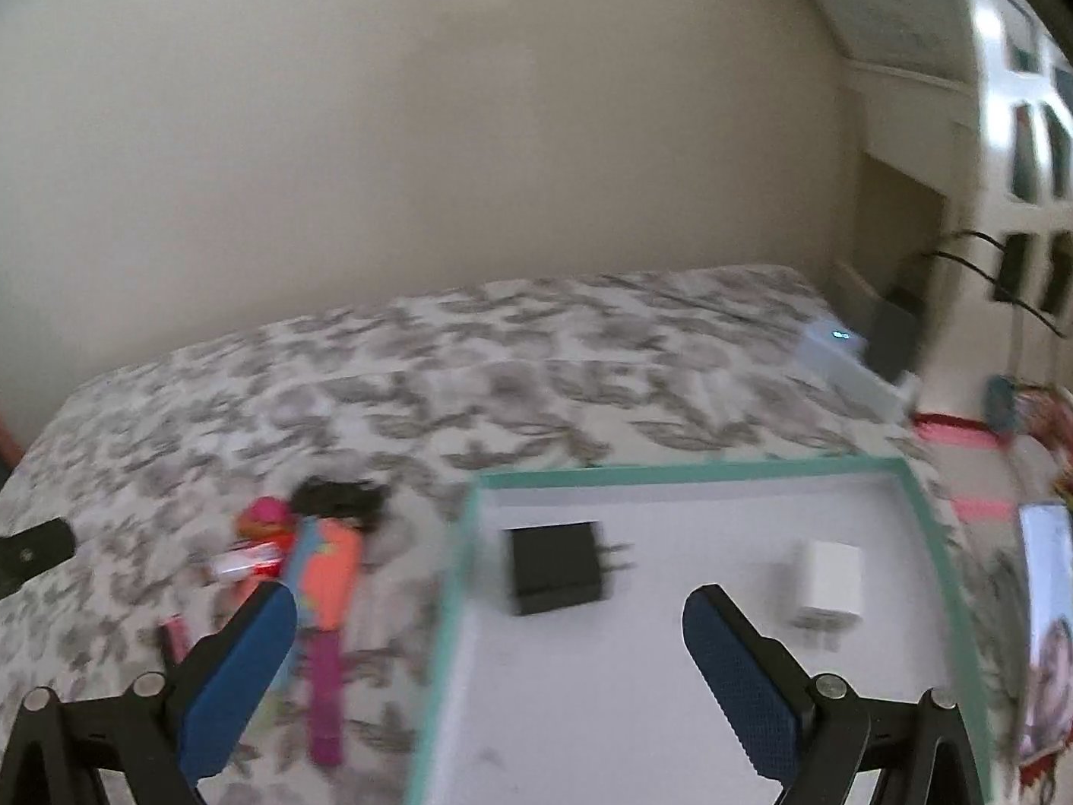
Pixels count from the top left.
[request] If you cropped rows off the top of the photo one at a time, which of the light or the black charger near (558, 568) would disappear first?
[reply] the light
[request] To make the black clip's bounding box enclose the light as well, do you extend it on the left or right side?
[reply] right
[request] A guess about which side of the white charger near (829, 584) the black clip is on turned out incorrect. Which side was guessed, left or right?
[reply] right
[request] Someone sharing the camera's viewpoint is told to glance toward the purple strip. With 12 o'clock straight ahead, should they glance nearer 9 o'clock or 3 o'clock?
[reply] 9 o'clock
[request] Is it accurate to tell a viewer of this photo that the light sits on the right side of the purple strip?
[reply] yes
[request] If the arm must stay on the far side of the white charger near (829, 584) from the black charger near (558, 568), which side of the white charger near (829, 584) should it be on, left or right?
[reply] right
